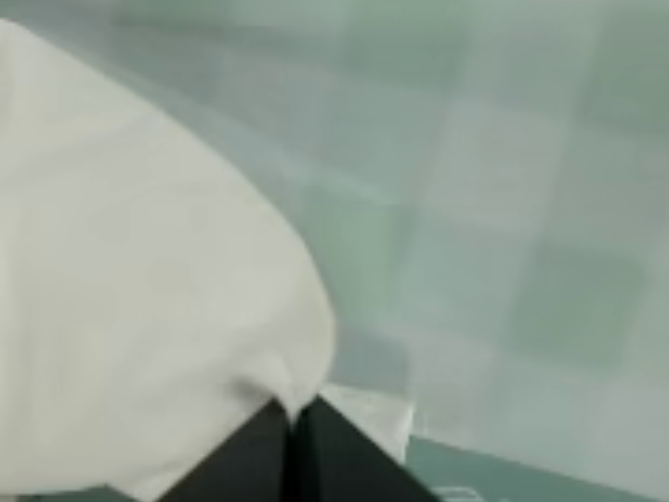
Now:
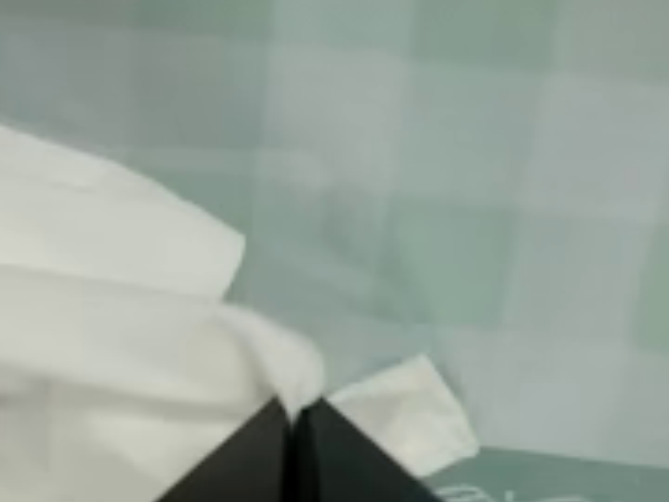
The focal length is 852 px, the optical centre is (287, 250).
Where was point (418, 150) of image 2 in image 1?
[564, 198]
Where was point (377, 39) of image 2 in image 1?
[542, 95]
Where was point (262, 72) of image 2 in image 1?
[435, 111]
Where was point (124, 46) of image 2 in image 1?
[319, 73]
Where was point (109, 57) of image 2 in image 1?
[304, 81]
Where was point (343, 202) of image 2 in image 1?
[489, 236]
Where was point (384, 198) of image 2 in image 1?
[527, 238]
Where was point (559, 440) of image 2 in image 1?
[659, 490]
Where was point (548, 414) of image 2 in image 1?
[652, 463]
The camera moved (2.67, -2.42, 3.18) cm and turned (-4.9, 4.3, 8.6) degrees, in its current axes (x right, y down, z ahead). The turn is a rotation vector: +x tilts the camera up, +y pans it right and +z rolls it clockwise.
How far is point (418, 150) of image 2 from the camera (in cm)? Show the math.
Same point in image 1: (564, 198)
Lens distortion: small
With the camera's turn undone = (564, 198) rotated by (4.9, -4.3, -8.6) degrees = (482, 91)
Disparity in x = 482 - 418 = 64 px
Pixels from centre = 482 - 287 = 195 px
Depth = (focal length × move right - pixels from centre × move ahead) / disparity = (852 × 2.67 - 195 × 3.18) / 64 = (2274.84 - 620.1) / 64 = 1654.74 / 64 = 25.9 cm
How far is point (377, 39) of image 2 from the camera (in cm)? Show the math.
Same point in image 1: (542, 95)
Lens distortion: small
With the camera's turn undone = (542, 95) rotated by (4.9, -4.3, -8.6) degrees = (447, -10)
Disparity in x = 447 - 377 = 70 px
Pixels from centre = 447 - 287 = 160 px
Depth = (focal length × move right - pixels from centre × move ahead) / disparity = (852 × 2.67 - 160 × 3.18) / 70 = (2274.84 - 508.8) / 70 = 1766.04 / 70 = 25.2 cm
